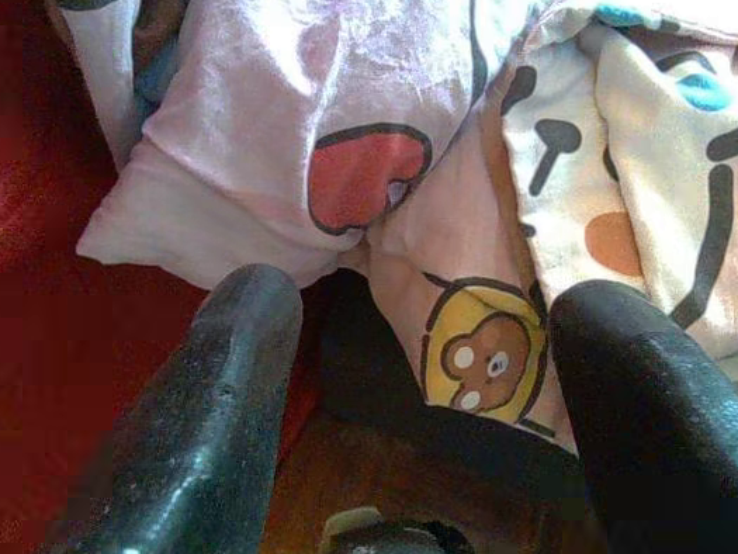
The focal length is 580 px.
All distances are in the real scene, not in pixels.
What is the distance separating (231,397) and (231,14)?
0.577ft

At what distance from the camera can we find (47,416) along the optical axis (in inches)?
10.90

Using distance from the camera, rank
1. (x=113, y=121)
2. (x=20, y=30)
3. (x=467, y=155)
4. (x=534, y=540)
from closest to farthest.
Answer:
(x=20, y=30)
(x=113, y=121)
(x=467, y=155)
(x=534, y=540)

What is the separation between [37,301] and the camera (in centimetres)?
23.5

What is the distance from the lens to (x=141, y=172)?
20.9cm

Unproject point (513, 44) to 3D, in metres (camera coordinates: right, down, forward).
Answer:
(0.061, -0.098, 0.237)

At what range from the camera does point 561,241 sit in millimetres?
229

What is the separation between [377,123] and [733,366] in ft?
0.675

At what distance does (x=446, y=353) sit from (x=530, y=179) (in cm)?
8.3

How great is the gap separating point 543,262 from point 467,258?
0.033 metres

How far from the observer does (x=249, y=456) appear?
68 mm

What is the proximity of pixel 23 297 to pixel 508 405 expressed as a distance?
0.697ft

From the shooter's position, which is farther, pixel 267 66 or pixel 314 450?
pixel 314 450

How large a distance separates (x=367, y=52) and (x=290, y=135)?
0.044m

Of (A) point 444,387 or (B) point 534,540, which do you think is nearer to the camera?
(A) point 444,387

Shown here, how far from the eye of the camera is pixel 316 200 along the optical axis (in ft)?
0.775

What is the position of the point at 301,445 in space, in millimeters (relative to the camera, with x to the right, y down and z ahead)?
(-74, 184, 628)

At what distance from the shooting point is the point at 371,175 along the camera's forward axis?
0.239 metres

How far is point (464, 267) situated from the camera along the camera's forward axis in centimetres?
24.5

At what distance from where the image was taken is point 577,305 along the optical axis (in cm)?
9.5

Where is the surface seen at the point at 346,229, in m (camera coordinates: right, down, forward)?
(-0.011, -0.022, 0.263)

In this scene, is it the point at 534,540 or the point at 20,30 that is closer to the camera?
the point at 20,30

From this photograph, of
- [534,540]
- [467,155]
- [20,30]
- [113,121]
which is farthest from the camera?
[534,540]
